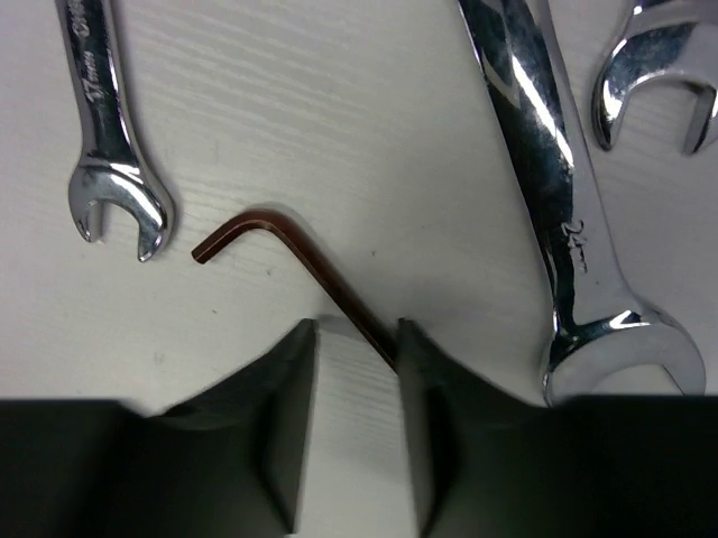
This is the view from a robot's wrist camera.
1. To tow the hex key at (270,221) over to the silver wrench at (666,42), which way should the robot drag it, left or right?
Right.
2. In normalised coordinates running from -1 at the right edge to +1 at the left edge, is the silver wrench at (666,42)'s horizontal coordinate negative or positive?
Negative.
